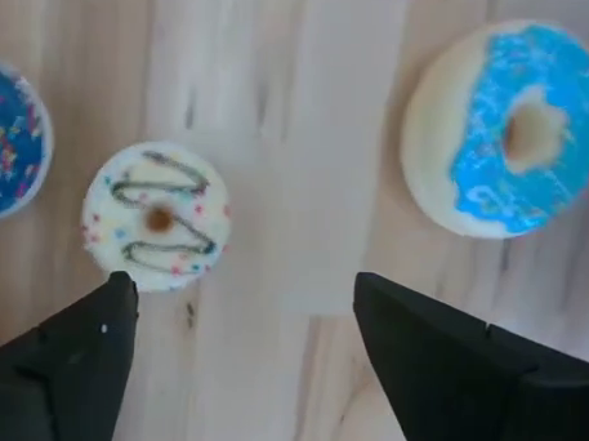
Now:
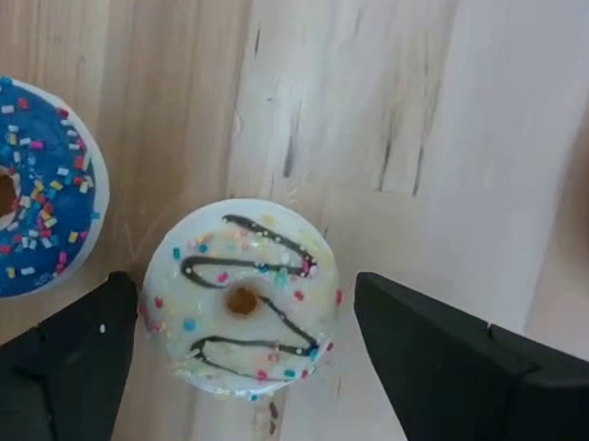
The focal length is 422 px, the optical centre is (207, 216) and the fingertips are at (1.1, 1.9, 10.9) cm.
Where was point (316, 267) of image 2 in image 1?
[209, 187]
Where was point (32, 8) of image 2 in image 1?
out of view
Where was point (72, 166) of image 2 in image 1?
[27, 116]
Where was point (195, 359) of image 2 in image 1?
[126, 259]
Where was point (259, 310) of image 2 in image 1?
[170, 222]
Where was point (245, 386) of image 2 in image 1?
[164, 279]
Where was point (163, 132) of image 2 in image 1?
[92, 93]
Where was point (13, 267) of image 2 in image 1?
out of view
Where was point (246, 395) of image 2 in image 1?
[166, 287]
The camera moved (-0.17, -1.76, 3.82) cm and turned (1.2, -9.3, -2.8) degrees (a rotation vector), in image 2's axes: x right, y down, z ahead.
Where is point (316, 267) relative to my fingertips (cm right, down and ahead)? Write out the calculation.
In image 1: (209, 187)
Lens distortion: small
Corrected for the turn = (209, 187) rotated by (-1.2, 9.3, 2.8) degrees = (279, 197)
Disparity in y = 197 - 267 = -70 px
Pixels from centre = 197 - 216 = -19 px
Depth = (focal length * move down - pixels from centre * move ahead) / disparity = (422 * (-1.76) - (-19) * 3.82) / (-70) = (-742.72 - (-72.58)) / (-70) = -670.14 / (-70) = 9.6 cm
Right of the camera = (x - centre x) * depth / focal length = (316 - 207) * 9.6 / 422 = 2.5 cm
Down from the camera = (y - centre y) * depth / focal length = (267 - 216) * 9.6 / 422 = 1.2 cm
From the fingertips = (right, down, depth) - fingertips = (2.5, 1.2, 9.6) - (1.1, 1.9, 10.9) = (1.4, -0.7, -1.3) cm
Between the fingers? maybe
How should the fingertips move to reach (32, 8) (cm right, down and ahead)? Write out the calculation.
In image 1: out of view, so can't triangulate
Estimated depth ~ 9.9 cm
Right of the camera = (x - centre x) * depth / focal length = (32 - 207) * 9.9 / 422 = -4.1 cm
Down from the camera = (y - centre y) * depth / focal length = (8 - 216) * 9.9 / 422 = -4.9 cm
From the fingertips = (right, down, depth) - fingertips = (-4.1, -4.9, 9.9) - (1.1, 1.9, 10.9) = (-5.2, -6.8, -1.0) cm
Between the fingers? no
